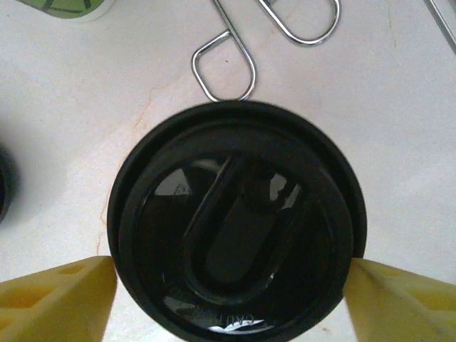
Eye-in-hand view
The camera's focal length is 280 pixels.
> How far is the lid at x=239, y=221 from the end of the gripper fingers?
2.1cm.
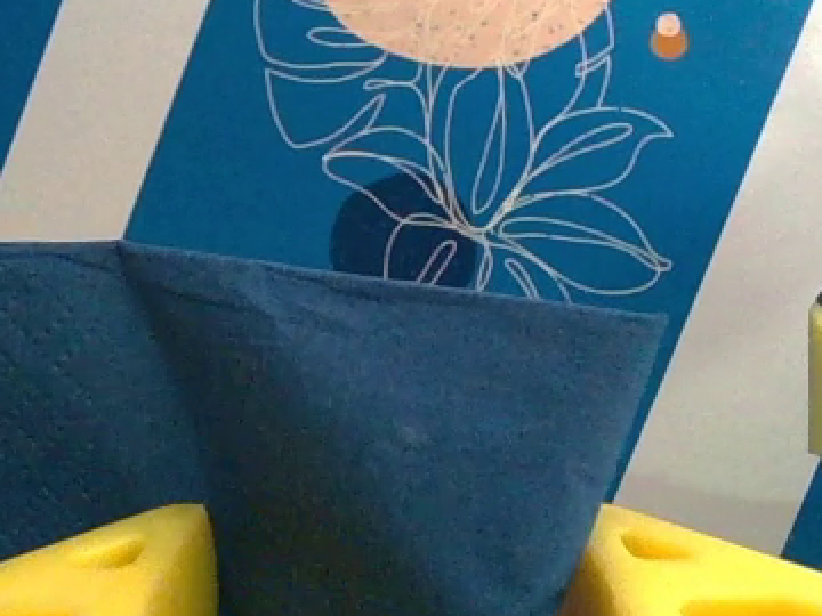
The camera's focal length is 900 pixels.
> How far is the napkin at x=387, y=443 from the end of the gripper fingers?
1.8cm.
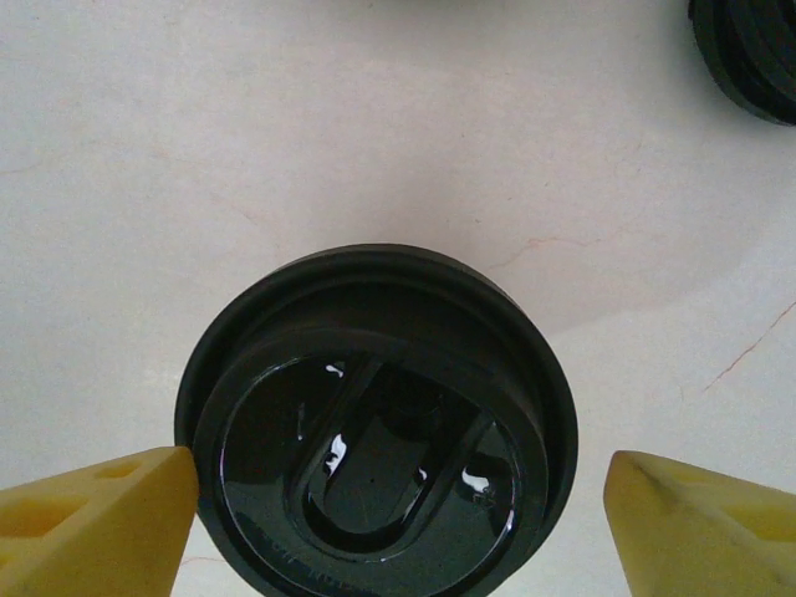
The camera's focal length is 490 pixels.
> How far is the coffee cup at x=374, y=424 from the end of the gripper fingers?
1.4cm.
